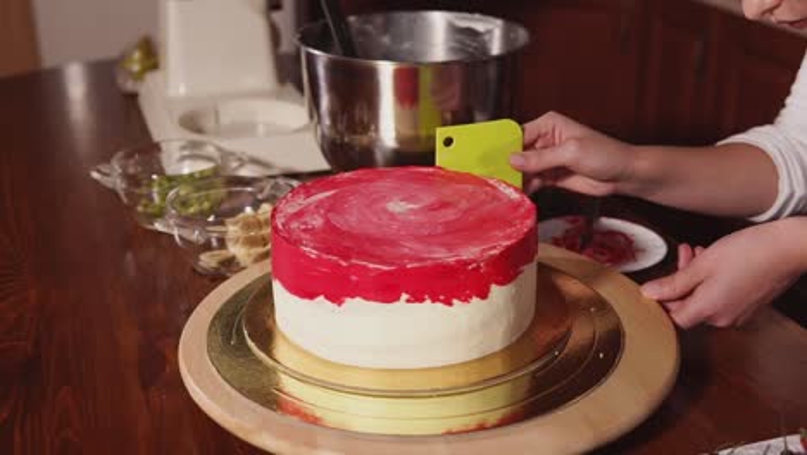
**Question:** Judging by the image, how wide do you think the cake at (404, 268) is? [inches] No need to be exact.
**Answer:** 8

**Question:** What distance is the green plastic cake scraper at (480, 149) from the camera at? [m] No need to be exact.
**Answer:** 1.37

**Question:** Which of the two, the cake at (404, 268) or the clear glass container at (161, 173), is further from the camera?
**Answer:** clear glass container

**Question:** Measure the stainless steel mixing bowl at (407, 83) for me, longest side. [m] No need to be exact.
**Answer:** 0.22

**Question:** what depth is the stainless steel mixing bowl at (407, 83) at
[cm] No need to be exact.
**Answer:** 146

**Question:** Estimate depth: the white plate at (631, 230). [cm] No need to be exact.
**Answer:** 151

